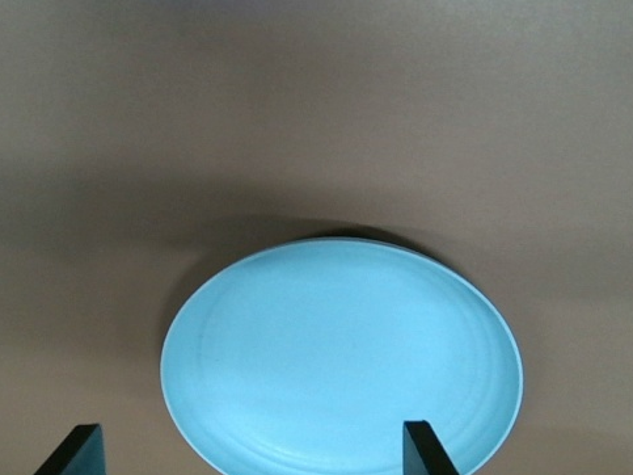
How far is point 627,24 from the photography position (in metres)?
0.213

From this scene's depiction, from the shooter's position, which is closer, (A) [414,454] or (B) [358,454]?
(A) [414,454]

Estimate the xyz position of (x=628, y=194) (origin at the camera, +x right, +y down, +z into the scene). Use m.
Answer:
(0.147, -0.020, 0.247)

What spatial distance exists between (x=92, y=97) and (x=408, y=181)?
15.6 cm

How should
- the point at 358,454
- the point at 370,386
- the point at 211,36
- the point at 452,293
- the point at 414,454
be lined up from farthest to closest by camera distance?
the point at 358,454, the point at 370,386, the point at 452,293, the point at 211,36, the point at 414,454

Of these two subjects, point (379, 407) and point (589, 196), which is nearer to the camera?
point (589, 196)

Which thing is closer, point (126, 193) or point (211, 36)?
point (211, 36)

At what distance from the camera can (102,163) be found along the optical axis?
249 mm

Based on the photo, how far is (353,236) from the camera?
0.263 metres

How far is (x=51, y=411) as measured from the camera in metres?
0.330

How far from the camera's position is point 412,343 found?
0.950ft

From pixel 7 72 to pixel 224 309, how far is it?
15.9cm

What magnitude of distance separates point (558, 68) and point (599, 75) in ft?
0.057

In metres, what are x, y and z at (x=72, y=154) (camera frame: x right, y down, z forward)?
(-0.122, -0.042, 0.247)

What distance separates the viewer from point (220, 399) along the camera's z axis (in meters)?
0.312

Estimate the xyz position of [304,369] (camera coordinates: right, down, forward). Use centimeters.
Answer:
(-0.7, 7.9, 30.2)

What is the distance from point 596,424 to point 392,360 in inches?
5.29

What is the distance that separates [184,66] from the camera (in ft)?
0.743

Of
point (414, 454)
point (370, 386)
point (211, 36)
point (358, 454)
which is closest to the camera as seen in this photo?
point (414, 454)

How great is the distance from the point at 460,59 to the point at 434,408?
0.201m

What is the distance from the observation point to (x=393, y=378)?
302 millimetres

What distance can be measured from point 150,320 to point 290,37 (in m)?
0.177

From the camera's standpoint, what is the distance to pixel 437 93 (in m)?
0.228
